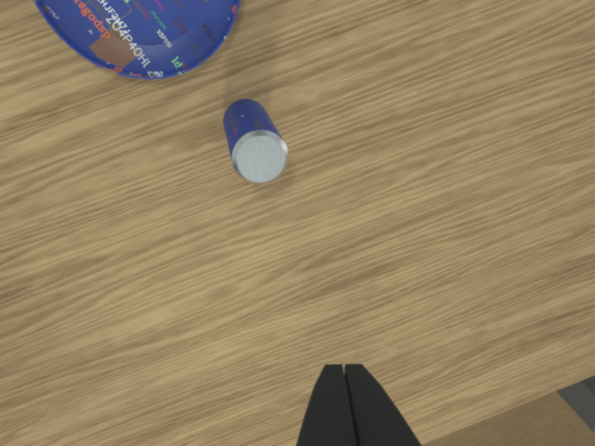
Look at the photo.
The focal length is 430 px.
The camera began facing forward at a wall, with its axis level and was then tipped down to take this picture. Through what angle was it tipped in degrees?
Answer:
59 degrees
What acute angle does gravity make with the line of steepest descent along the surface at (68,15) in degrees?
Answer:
64 degrees
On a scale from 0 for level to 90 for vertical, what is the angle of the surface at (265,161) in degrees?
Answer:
0 degrees
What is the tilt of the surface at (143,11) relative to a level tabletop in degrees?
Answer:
0 degrees
